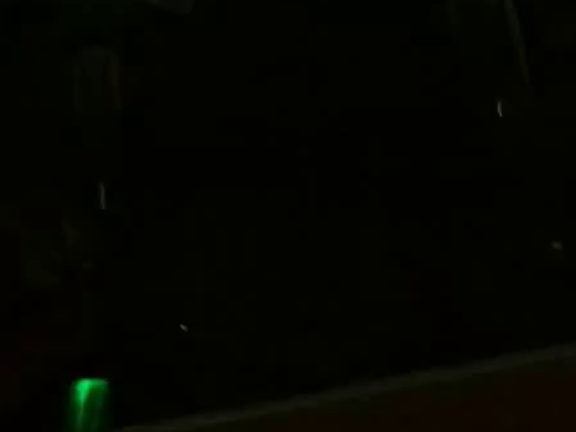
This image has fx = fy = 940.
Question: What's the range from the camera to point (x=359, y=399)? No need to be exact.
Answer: Around 49 cm.

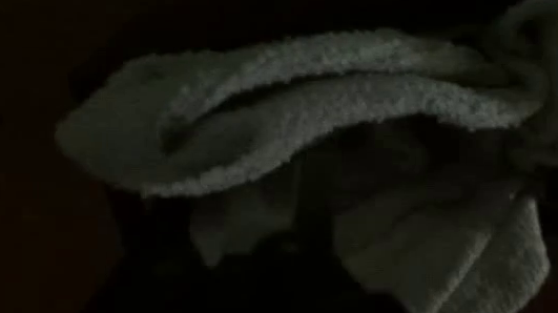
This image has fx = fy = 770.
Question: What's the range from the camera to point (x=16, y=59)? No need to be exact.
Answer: Around 33 cm.

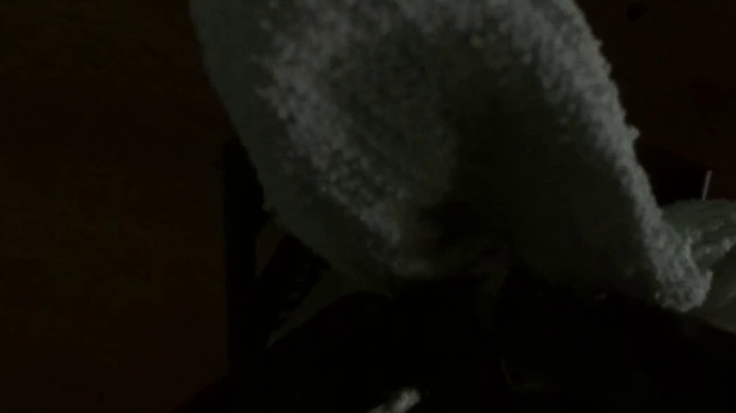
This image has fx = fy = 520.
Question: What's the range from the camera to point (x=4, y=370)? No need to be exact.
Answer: Around 34 cm.

